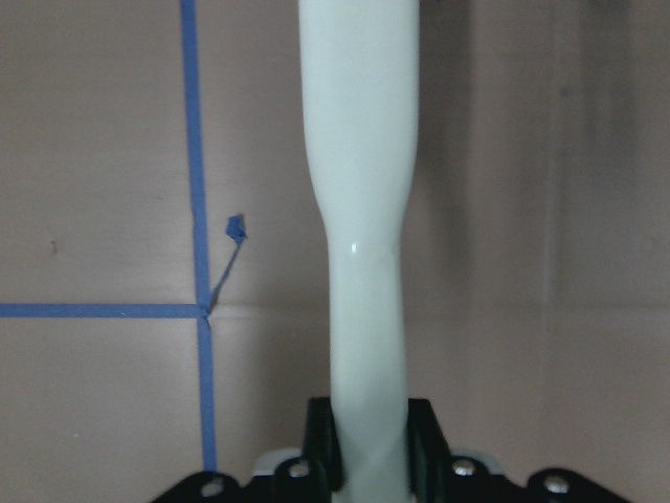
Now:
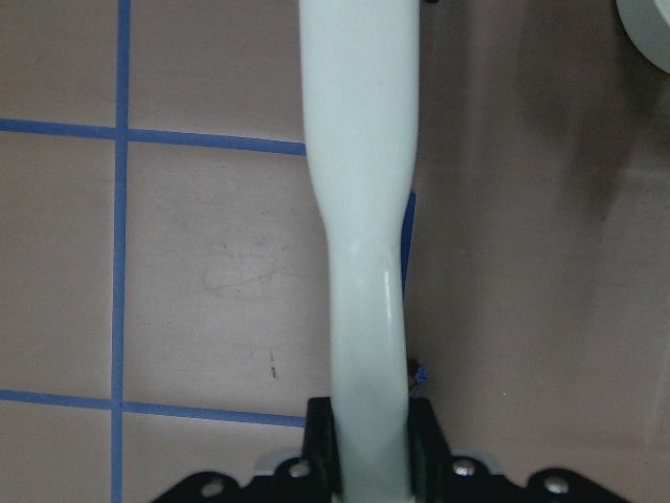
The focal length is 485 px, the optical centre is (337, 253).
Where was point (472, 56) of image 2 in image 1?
out of view
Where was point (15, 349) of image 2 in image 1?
out of view
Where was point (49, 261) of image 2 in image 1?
out of view
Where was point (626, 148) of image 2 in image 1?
out of view
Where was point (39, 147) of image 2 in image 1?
out of view
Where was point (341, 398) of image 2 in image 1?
moved
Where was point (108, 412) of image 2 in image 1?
out of view
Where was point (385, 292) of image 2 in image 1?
moved
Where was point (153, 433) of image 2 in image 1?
out of view
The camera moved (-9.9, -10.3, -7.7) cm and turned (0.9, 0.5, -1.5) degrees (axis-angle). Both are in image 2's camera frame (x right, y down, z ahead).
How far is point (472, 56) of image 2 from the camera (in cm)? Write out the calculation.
Match in image 1: out of view, so can't triangulate
Depth by eye ≈ 38.5 cm
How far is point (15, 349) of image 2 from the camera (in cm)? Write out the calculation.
Match in image 1: out of view, so can't triangulate
Depth by eye ≈ 43.0 cm
